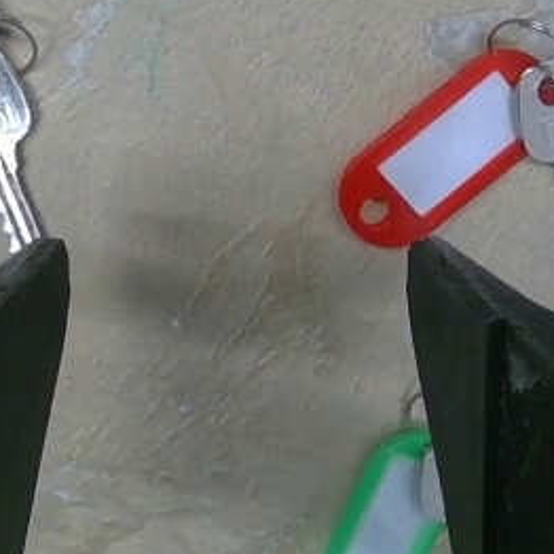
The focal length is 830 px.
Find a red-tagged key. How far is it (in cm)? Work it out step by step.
Position in the image: (455, 144)
Endpoints: (351, 229), (512, 97)
Size in the image = sqrt((512 - 351)**2 + (229 - 97)**2) = 208 px
Physical size ~ 4.0 cm
Depth = focal length * physical size / size in the image = 830 * 4.0 / 208 = 16.0 cm
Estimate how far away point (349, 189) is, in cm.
16.5
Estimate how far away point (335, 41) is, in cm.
16.3
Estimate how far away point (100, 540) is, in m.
0.189
